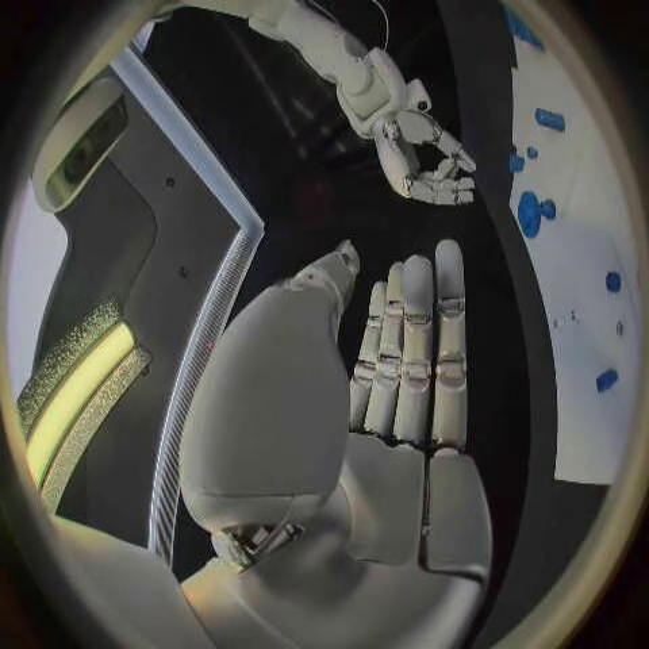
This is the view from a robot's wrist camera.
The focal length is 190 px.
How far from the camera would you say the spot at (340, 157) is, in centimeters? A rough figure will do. roughly 115 cm
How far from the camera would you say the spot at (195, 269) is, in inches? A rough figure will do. roughly 43 in
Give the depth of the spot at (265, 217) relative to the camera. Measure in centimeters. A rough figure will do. roughly 157 cm
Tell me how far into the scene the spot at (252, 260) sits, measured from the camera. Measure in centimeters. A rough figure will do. roughly 148 cm
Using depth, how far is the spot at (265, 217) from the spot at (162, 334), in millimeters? roughly 1202 mm
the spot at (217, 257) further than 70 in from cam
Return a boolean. false
